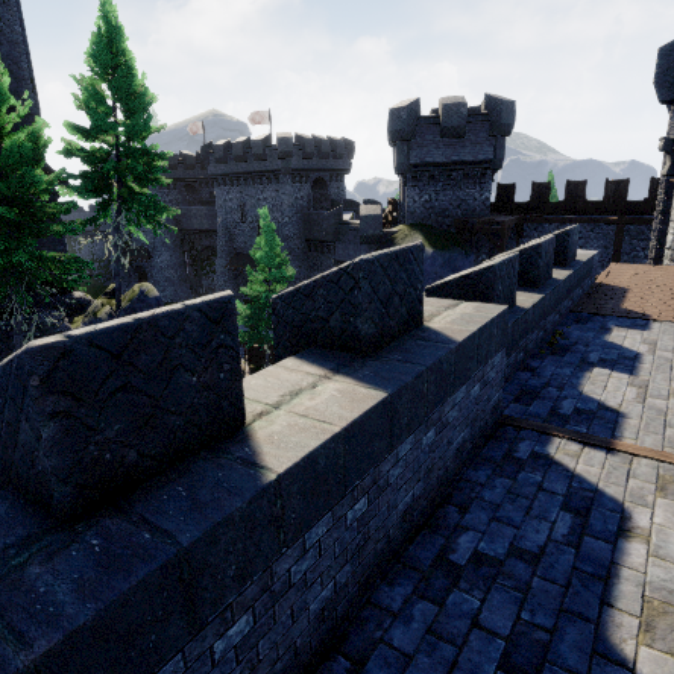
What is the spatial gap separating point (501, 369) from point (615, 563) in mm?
2768

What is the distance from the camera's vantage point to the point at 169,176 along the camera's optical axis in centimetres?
5562

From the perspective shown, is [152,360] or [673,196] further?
[673,196]

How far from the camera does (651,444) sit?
639cm

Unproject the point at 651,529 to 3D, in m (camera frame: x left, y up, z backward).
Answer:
(-3.06, -1.87, -4.93)

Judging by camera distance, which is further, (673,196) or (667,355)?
(673,196)

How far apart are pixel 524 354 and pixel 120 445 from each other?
7985mm

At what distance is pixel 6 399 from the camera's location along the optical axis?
250 centimetres

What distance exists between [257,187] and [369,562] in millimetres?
45698

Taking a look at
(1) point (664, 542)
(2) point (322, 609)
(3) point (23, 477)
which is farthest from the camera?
(1) point (664, 542)

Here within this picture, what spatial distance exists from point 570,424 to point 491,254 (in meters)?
26.2

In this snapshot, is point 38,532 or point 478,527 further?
point 478,527

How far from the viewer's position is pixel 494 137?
91.3 ft

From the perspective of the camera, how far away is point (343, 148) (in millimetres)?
48775

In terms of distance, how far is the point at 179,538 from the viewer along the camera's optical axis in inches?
94.0

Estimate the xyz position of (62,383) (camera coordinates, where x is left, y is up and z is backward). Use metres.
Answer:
(1.36, -0.23, -2.35)

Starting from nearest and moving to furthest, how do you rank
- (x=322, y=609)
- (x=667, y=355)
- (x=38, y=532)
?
(x=38, y=532) → (x=322, y=609) → (x=667, y=355)

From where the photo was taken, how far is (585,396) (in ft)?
25.5

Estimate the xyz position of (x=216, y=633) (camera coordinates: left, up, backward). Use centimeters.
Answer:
(66, -161, -264)

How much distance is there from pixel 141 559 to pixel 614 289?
1563 cm

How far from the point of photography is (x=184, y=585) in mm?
2389

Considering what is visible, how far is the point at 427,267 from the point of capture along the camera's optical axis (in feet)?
89.7

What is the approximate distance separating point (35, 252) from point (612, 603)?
61.1 ft
